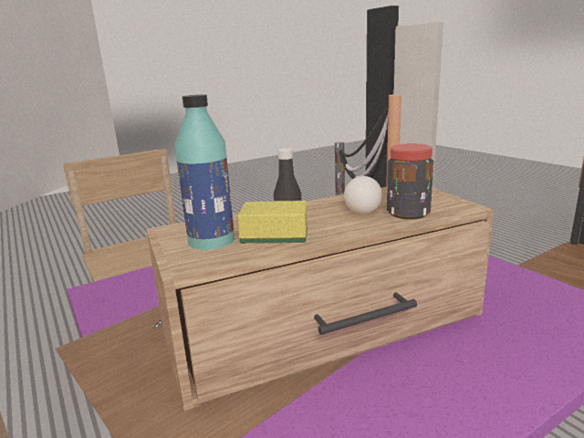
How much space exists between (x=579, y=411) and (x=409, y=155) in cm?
146.9

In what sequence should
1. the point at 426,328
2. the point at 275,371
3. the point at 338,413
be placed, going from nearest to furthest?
the point at 338,413
the point at 275,371
the point at 426,328

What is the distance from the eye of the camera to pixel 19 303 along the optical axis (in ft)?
8.041

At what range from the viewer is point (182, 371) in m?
0.535

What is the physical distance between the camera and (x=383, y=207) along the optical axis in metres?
0.695

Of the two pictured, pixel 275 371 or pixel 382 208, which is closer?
pixel 275 371

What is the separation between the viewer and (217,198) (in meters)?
0.554

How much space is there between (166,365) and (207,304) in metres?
0.191

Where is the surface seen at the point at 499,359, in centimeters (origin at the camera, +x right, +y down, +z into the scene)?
(29.0, 19.6, 61.8)

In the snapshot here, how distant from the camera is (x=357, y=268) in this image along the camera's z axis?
578 millimetres

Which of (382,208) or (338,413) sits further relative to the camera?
(382,208)

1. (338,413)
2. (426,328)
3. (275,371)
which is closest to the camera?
(338,413)

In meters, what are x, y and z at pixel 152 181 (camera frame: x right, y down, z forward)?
(-0.623, -0.169, 1.979)

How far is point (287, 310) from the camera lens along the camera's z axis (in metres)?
0.554

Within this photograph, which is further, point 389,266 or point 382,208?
point 382,208

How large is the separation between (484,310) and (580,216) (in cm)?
126.7

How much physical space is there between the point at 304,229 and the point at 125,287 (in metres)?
0.470

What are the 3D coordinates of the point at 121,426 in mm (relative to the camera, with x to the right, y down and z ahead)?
(-205, 250, 533)

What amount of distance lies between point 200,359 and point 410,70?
7.174 feet

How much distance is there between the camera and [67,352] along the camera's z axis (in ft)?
2.222

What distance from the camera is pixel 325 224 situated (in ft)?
2.086

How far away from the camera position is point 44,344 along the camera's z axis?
6.797ft

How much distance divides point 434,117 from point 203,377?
208.7cm
